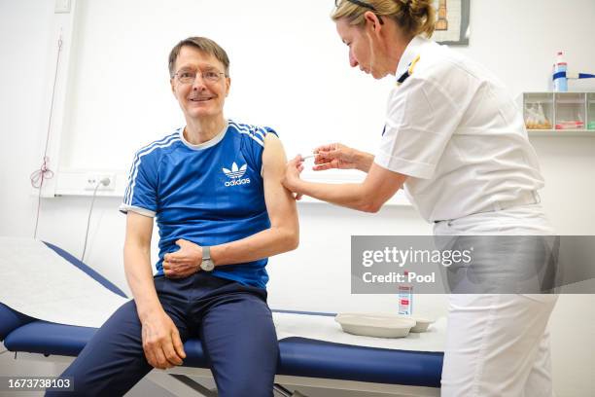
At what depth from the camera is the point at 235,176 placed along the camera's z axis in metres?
1.32

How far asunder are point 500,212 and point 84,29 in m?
2.49

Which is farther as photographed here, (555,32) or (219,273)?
(555,32)

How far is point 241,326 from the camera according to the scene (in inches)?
42.7

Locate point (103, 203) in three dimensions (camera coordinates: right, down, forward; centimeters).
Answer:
(-106, 3, 233)

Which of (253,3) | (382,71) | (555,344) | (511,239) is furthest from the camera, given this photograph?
(253,3)

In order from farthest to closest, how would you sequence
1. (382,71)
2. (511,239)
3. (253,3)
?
(253,3), (382,71), (511,239)

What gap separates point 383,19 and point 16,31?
246 centimetres

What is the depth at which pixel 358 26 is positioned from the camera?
3.61 ft

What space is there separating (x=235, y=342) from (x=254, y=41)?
1.72m

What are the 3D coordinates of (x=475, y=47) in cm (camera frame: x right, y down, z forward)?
(88, -75, 210)

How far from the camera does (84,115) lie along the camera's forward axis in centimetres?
243

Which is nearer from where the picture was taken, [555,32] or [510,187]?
[510,187]

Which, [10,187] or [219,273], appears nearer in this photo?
[219,273]

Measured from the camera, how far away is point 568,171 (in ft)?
6.59

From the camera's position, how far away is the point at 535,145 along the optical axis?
203 centimetres

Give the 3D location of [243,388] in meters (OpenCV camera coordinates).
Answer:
(-0.12, 0.42, 0.94)

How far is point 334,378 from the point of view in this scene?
119 centimetres

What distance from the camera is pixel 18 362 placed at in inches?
86.0

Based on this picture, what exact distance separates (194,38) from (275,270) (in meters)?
1.20

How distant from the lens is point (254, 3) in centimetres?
229

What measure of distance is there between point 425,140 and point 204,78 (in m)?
0.76

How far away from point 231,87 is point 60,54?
104 cm
